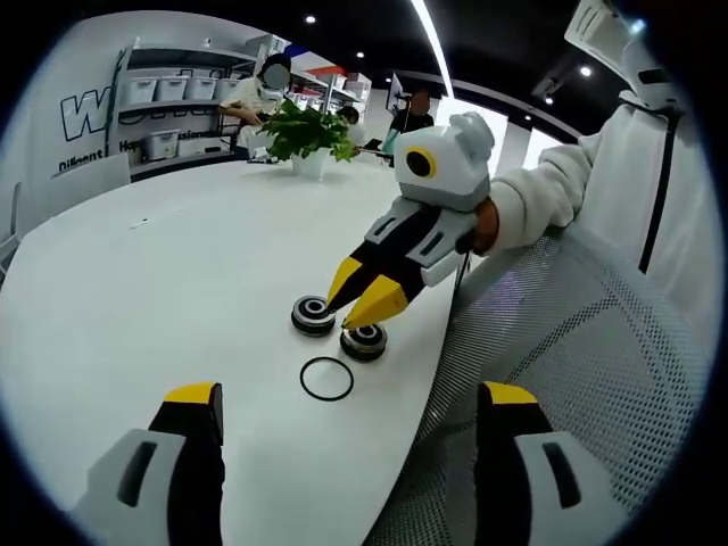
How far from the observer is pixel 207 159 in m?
1.857

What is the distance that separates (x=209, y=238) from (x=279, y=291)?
19.3 cm

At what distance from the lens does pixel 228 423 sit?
0.131m

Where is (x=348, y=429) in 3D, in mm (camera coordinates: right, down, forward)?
(-8, 112, 152)

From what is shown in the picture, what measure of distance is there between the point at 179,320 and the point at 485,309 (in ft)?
1.193

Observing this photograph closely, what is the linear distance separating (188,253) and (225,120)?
295.9cm

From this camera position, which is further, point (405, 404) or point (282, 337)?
point (282, 337)

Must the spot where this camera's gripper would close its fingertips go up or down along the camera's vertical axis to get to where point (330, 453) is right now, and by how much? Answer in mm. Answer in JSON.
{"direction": "down", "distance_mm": 63}

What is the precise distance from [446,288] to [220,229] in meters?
0.398

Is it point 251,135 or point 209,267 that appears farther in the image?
point 251,135

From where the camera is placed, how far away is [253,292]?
0.259 metres

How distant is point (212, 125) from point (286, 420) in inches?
128.44

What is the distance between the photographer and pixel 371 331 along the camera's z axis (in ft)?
0.712

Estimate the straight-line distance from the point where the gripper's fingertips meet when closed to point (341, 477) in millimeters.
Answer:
76

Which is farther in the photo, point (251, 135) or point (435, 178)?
point (251, 135)

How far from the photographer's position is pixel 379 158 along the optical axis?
2.090 metres

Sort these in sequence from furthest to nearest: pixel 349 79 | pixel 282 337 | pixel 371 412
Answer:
pixel 349 79
pixel 282 337
pixel 371 412

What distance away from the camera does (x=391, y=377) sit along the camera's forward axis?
20.1 centimetres

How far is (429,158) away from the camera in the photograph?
159 mm

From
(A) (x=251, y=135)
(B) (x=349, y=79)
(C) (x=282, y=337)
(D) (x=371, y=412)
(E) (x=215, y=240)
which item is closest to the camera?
(D) (x=371, y=412)

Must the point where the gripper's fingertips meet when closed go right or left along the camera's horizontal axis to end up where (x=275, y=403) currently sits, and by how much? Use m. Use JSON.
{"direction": "left", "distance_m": 0.067}

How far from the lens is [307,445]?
135 millimetres

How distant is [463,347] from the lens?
0.895 feet

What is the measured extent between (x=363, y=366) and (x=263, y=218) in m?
0.368

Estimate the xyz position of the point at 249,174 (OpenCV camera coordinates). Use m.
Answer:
(-0.421, -0.395, 0.794)

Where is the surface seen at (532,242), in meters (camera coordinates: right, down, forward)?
(0.225, -0.045, 0.251)

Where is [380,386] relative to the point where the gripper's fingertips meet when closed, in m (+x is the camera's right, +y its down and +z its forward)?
(0.014, 0.034, 0.075)
